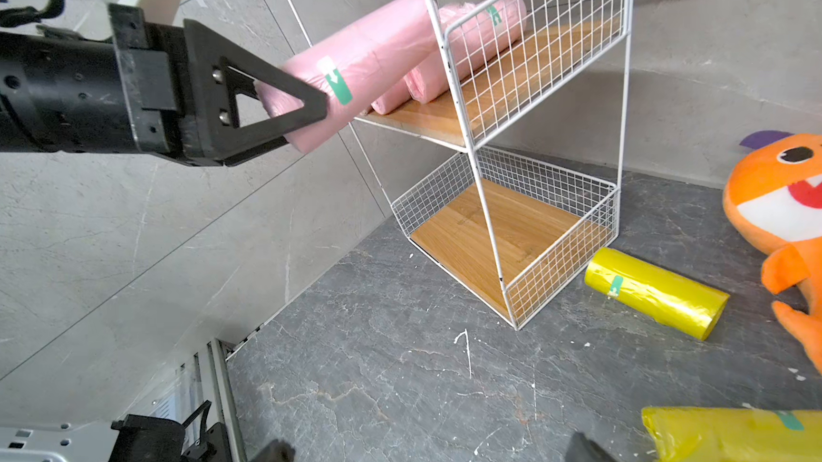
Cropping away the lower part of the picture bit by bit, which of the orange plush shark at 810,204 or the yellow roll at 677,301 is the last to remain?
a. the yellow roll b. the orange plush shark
b
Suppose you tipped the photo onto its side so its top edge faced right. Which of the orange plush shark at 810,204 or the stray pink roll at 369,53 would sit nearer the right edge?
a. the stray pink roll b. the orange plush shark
a
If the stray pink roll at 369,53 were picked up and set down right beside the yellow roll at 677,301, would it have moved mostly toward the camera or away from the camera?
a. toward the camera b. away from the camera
b
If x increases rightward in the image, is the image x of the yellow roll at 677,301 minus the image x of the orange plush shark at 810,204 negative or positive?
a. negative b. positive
a
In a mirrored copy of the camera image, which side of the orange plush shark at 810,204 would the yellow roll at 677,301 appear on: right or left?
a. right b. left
a
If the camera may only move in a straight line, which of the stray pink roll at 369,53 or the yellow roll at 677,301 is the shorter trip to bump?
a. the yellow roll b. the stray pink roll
b
